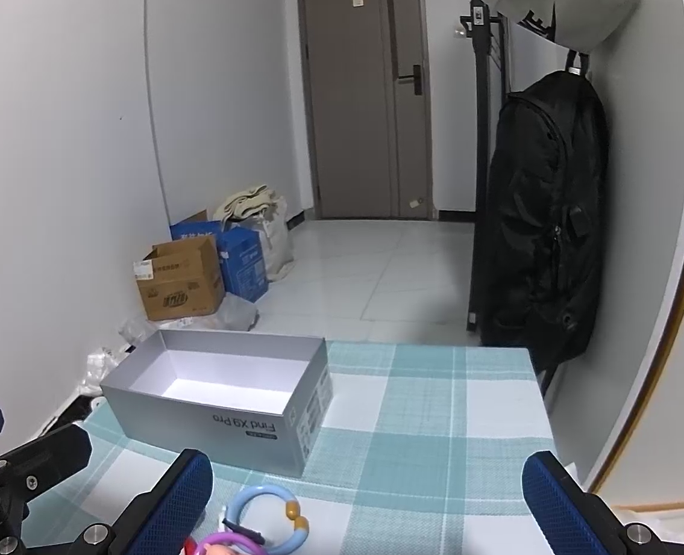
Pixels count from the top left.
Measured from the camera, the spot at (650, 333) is twenty-eight centimetres away.
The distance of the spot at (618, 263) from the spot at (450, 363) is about twenty-seven centimetres.
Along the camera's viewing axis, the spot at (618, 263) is thirty-eight centimetres out.
